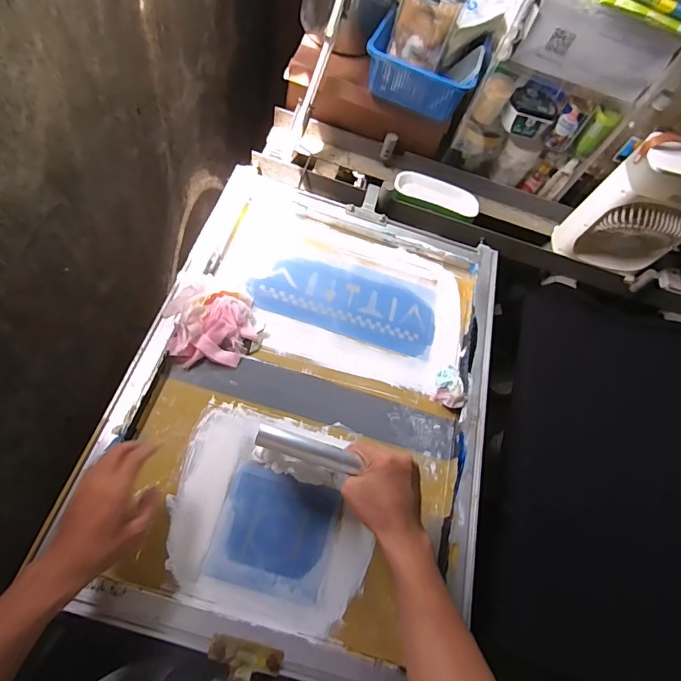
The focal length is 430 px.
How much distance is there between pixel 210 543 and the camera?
552 mm

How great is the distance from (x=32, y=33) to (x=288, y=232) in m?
0.478

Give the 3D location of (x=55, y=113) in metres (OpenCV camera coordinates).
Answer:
(-0.499, -0.397, 0.747)

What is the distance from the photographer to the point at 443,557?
598mm

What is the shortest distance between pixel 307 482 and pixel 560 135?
0.821 metres

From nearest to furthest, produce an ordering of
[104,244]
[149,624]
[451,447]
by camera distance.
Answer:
[149,624], [451,447], [104,244]

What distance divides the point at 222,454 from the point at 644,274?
3.023 ft

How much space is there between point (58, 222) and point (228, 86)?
987mm

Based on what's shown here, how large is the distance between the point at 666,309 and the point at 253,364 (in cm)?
91.3

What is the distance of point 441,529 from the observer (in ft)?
2.042

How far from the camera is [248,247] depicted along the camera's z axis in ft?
2.557

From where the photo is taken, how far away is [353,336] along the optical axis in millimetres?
755

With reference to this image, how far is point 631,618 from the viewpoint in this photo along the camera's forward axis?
1454mm

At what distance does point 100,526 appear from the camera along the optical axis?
0.407m

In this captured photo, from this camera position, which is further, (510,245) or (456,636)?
(510,245)

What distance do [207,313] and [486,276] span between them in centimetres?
53.2

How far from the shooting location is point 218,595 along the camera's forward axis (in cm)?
52.7

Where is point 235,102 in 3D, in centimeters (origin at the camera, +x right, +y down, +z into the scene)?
(-38.8, -87.7, 160.4)

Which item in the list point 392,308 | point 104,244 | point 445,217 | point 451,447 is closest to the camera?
point 451,447

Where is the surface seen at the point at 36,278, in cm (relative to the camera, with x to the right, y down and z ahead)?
(-59.0, -11.9, 81.8)

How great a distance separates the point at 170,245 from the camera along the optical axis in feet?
4.288

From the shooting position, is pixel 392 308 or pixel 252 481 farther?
pixel 392 308
